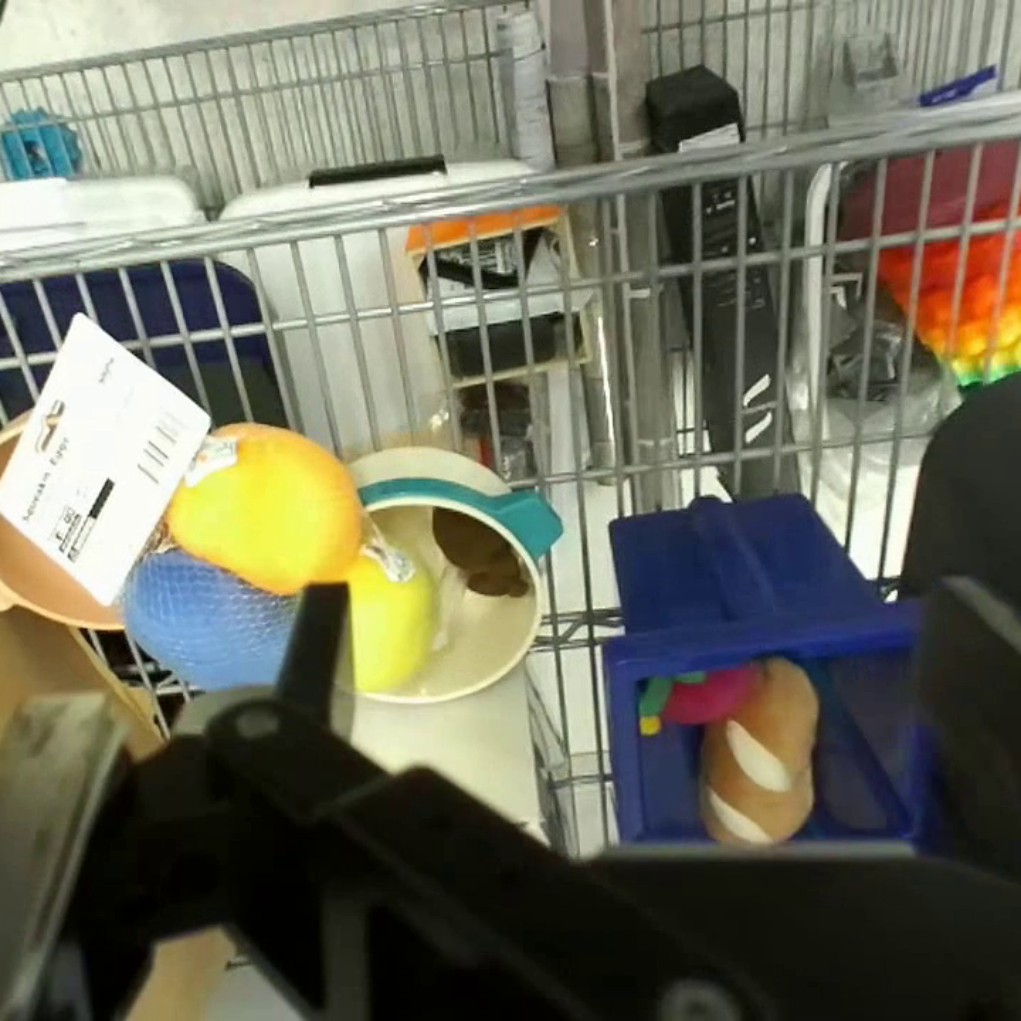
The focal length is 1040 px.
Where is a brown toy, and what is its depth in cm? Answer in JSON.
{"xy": [760, 742], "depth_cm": 54.6}
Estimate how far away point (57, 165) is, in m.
1.059
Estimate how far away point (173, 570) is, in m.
0.433
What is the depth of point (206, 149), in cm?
104.5
